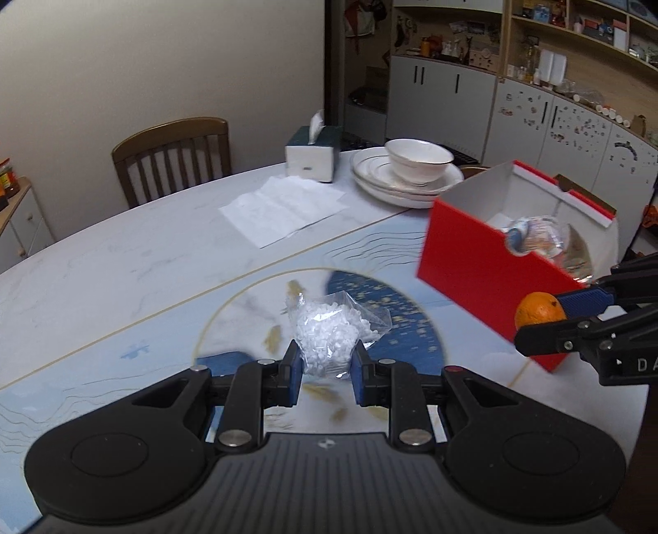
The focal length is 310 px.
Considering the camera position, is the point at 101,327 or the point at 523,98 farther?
the point at 523,98

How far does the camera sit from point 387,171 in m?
0.526

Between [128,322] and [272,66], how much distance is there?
1169 mm

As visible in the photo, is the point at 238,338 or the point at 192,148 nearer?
the point at 238,338

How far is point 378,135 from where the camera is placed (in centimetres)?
270.9

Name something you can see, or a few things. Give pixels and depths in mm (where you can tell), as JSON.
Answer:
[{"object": "tissue box", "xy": [313, 154], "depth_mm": 528}, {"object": "bowl", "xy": [420, 158]}]

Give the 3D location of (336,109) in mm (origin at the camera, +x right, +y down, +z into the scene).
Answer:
(116, -1760, 2958)

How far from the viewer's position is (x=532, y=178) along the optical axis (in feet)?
1.386

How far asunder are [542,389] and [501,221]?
0.329 m

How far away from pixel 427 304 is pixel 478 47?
2.409 m

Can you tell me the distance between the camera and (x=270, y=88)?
3.625 feet

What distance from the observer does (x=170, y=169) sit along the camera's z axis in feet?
3.445

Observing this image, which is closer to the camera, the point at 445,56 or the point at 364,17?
the point at 445,56

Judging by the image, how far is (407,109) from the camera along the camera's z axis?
2261 mm

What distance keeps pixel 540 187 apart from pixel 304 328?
1.623 feet

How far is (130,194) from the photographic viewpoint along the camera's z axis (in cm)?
98.8

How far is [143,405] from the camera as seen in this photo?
7.1 centimetres

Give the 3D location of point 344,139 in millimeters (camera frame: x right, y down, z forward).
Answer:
(195, -1376, 2955)
